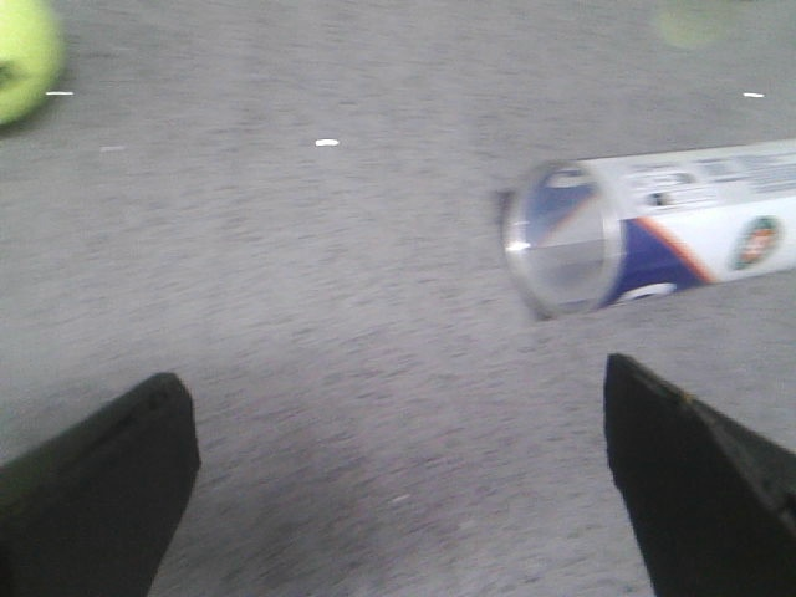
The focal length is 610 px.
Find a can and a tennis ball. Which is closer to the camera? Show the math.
Can: at (689, 233), depth: about 27.6 cm
Tennis ball: at (31, 42), depth: about 24.5 cm
Comparison: 24.5 < 27.6
Closer to the camera: tennis ball
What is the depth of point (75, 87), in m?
0.290
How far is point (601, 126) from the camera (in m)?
0.392
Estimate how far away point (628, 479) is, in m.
0.100
